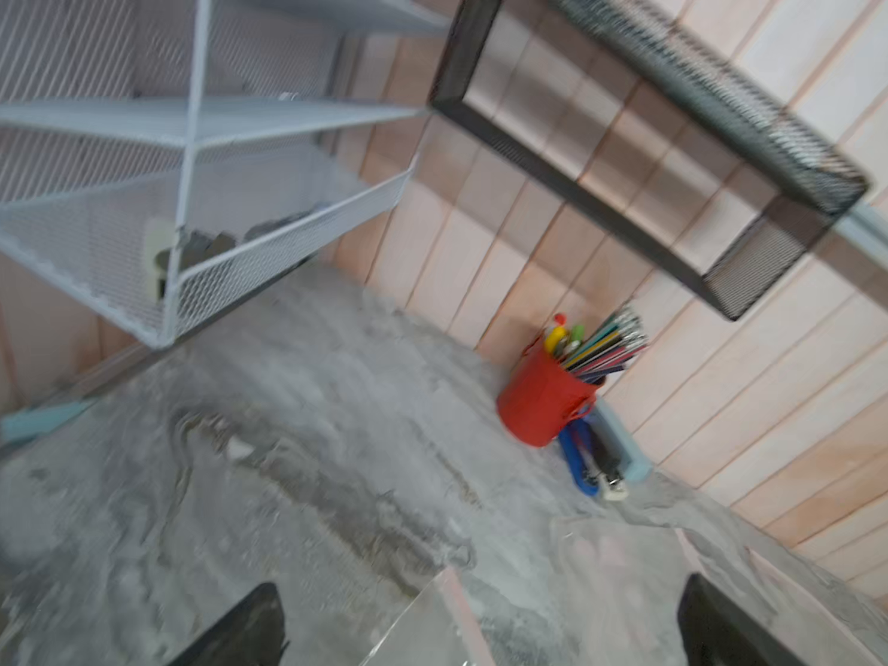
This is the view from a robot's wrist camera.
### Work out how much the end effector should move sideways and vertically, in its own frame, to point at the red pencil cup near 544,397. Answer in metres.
right: 0.072 m; down: 0.144 m

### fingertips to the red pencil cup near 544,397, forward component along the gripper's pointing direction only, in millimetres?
about 325 mm

